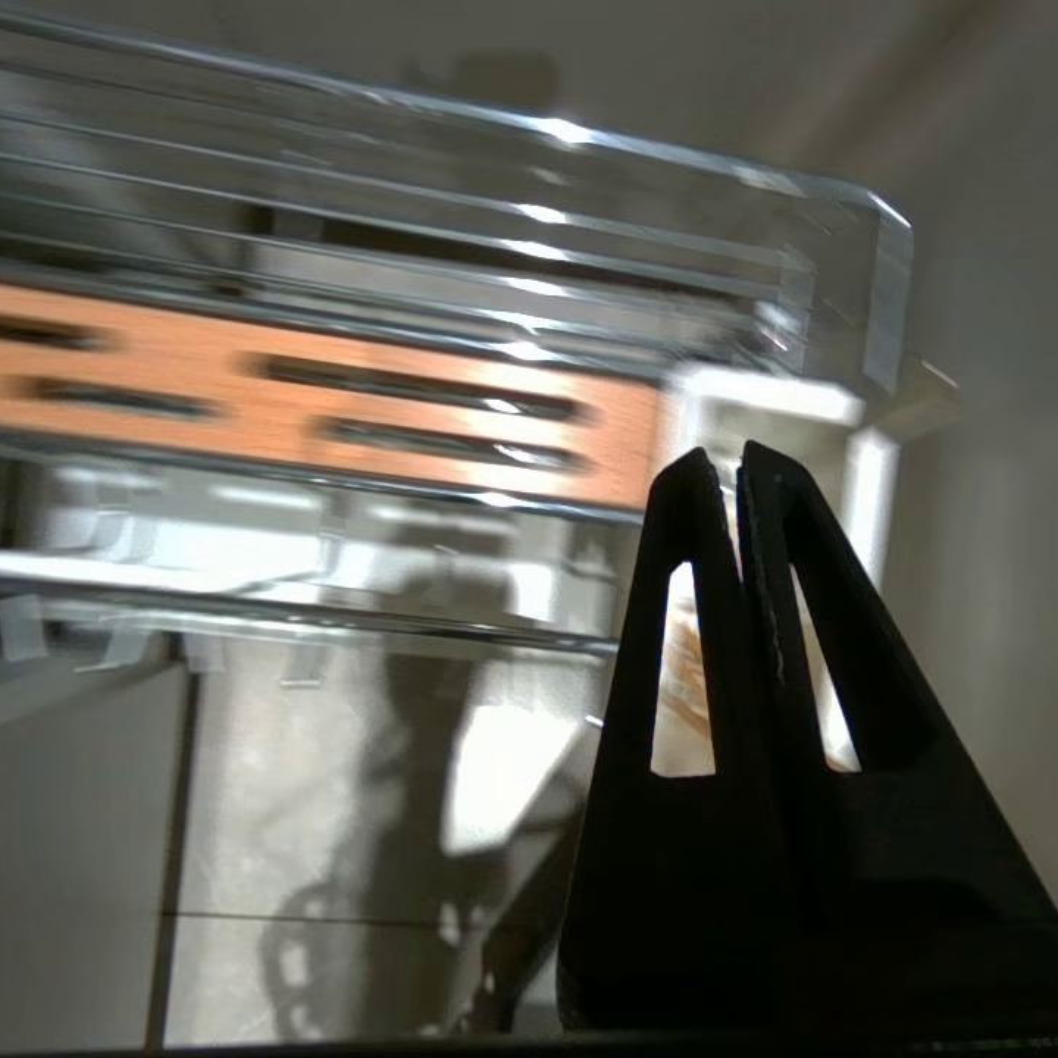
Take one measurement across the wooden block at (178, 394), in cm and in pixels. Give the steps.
Physical size ≈ 4.7 cm
Edge pixels: (171, 452), (189, 315)
Size in pixels = √((189 - 171)² + (452 - 315)²) = 138 px
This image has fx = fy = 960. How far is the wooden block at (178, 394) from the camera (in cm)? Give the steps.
Depth = focal length · physical size / size in pixels = 960 · 4.7 / 138 = 32.7 cm
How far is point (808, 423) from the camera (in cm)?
35.3
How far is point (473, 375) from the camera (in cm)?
32.8
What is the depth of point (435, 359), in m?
0.325
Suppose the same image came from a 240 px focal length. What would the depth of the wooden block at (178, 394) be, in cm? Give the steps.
Depth = focal length · physical size / size in pixels = 240 · 4.7 / 138 = 8.2 cm
